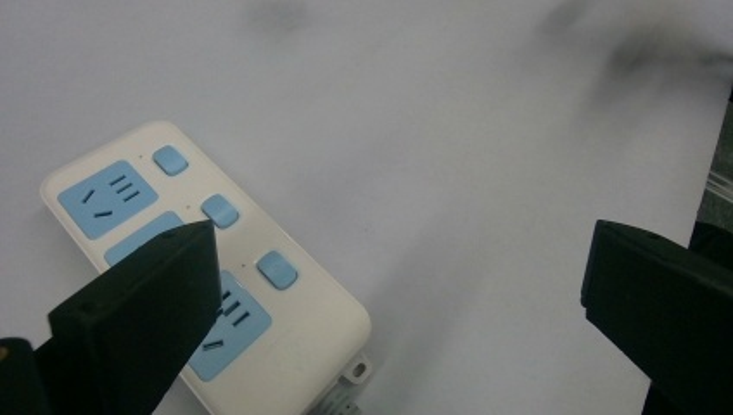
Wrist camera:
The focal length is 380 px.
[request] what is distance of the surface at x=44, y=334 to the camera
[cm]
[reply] Roughly 17.3 centimeters.
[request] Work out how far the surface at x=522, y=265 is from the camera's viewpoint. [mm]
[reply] That's 218 millimeters.
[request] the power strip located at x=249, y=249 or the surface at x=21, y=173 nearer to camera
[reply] The nearer one is the power strip located at x=249, y=249.
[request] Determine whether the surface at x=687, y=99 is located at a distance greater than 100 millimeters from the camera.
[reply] yes
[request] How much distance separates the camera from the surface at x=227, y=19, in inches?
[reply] It's 11.8 inches away.
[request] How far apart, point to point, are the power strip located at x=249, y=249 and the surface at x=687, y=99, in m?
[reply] Roughly 0.365 meters.
